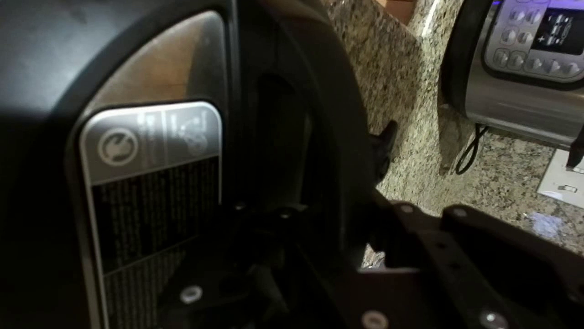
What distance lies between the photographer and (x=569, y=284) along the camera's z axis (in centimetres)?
9.7

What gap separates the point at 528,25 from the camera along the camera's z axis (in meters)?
0.375

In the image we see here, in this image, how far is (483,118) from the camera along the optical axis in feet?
1.592

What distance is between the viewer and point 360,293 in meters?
0.079

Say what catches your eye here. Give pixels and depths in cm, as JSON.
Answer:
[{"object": "lid", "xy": [156, 82], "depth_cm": 11.0}]

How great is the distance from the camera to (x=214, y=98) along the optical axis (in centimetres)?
12.4

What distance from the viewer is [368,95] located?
0.348 m

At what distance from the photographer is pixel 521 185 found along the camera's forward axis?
0.829 meters

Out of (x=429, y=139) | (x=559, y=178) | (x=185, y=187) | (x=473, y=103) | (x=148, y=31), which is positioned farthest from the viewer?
(x=559, y=178)

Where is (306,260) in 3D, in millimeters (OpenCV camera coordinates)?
(3, 26, 92)

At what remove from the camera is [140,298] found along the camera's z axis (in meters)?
0.128

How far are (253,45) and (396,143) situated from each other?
1.182 ft

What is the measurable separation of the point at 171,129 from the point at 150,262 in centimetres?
5.2

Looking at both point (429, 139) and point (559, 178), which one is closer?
point (429, 139)

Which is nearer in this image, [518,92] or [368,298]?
[368,298]

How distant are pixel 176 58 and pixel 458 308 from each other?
0.357 ft

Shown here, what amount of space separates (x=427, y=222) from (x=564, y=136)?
414 mm

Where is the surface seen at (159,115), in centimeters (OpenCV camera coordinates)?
(-4.5, -1.7, 11.3)
